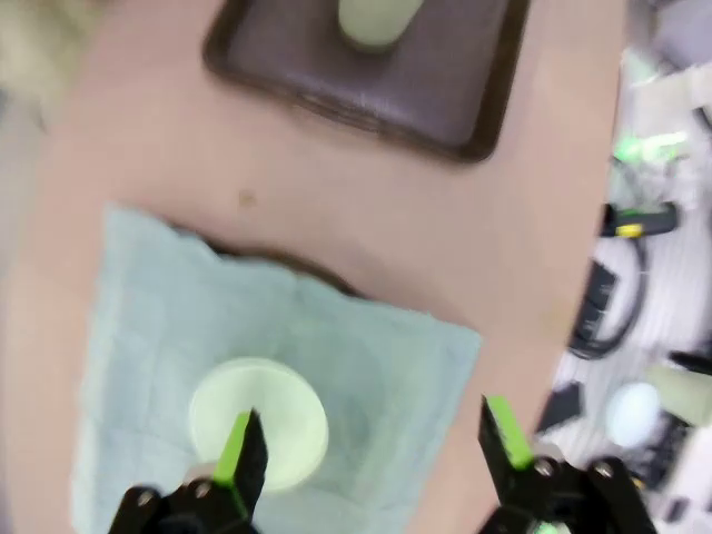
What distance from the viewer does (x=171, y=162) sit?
0.338 metres

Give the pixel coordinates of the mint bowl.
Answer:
(263, 418)

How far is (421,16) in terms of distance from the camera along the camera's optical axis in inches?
13.90

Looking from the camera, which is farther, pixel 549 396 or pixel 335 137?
pixel 549 396

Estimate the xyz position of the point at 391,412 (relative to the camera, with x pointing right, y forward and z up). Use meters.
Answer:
(0.033, 0.357, -0.127)

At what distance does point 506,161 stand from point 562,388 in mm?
381

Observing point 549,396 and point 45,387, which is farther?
point 549,396

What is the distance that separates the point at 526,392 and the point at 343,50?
1.295 ft

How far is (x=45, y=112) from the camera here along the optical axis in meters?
0.313

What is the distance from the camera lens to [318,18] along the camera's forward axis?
0.340 m

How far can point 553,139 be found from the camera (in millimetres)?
383

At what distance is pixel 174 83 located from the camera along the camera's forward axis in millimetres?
332

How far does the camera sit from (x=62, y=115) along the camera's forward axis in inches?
12.47

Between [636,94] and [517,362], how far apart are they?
534mm

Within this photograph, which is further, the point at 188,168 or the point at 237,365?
the point at 188,168

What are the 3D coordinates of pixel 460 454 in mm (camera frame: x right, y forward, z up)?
(111, 388, -190)

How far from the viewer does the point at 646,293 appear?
572 mm

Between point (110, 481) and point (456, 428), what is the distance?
1.218 feet
